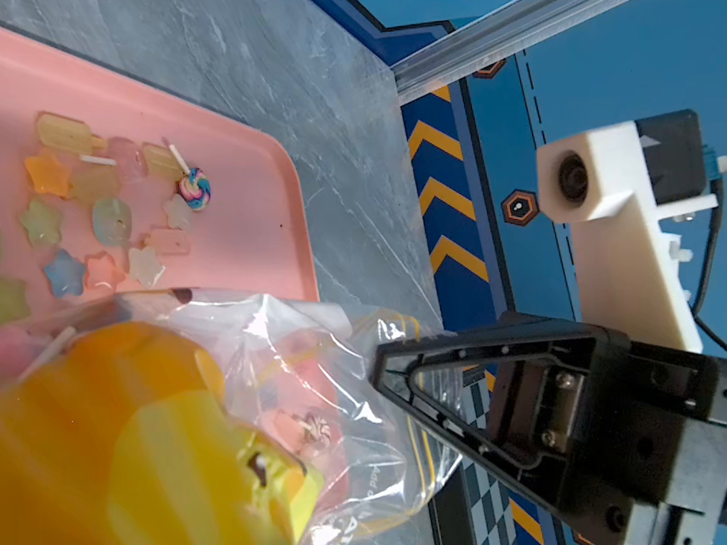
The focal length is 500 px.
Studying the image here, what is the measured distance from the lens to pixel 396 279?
1.883ft

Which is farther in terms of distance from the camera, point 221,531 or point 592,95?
point 592,95

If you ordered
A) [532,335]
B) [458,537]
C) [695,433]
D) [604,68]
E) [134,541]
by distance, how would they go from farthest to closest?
1. [604,68]
2. [458,537]
3. [532,335]
4. [695,433]
5. [134,541]

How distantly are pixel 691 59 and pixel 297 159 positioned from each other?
1.567 ft

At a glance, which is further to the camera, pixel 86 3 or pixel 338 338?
pixel 86 3

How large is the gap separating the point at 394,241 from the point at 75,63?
40.5 centimetres

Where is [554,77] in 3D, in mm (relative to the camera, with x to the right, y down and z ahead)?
(231, -230, 712)

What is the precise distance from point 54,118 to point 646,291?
265mm

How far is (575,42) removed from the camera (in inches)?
27.62

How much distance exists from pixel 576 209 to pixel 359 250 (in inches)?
11.80

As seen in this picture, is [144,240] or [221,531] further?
[144,240]

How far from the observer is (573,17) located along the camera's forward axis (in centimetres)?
69.2

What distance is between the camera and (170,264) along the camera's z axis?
0.889 feet

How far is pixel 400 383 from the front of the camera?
0.200m

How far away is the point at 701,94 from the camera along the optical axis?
64.4 centimetres

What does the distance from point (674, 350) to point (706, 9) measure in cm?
58.9

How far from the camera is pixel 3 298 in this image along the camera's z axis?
0.601 ft

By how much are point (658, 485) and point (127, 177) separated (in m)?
0.258

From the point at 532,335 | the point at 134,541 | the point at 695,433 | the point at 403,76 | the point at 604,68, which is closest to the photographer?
the point at 134,541

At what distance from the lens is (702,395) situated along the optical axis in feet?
0.597

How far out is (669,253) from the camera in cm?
21.0

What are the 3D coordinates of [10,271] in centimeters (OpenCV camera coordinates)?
(-15.0, -0.1, 18.8)

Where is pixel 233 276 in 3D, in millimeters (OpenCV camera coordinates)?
(-87, 3, 320)
